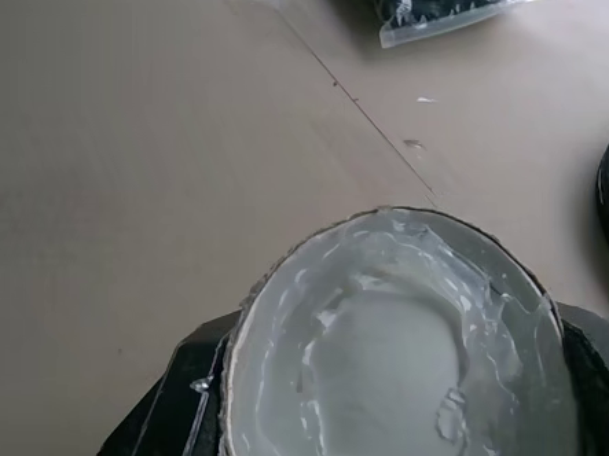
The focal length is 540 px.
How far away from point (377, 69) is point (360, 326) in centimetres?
35.2

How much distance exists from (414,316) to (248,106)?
31.4 cm

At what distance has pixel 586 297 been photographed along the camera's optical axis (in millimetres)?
283

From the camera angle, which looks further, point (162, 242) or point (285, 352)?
point (162, 242)

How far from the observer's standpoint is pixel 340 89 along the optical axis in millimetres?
391

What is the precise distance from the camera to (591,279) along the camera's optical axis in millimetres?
290

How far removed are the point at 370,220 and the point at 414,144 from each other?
0.918 feet

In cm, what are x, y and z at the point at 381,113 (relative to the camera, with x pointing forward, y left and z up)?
(37.6, -5.3, 7.9)

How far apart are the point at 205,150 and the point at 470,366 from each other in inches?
11.51

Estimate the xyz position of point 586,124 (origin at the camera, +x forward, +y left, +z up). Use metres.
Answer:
(0.370, -0.195, 0.072)

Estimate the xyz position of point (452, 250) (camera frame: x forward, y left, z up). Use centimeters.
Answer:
(8.8, -2.4, -0.4)

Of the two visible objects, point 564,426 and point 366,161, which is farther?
point 366,161

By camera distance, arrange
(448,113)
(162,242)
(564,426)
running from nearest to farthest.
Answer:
(564,426), (162,242), (448,113)

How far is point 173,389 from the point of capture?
7.1 cm

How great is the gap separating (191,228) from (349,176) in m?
0.101

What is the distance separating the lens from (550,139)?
14.17 inches

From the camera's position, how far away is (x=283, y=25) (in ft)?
1.440

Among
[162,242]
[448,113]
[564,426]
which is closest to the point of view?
[564,426]

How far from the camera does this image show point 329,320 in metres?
0.084

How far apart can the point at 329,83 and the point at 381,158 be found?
0.082 metres

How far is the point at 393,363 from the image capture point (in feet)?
0.260

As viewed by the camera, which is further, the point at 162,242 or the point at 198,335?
the point at 162,242

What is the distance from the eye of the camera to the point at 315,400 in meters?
0.077
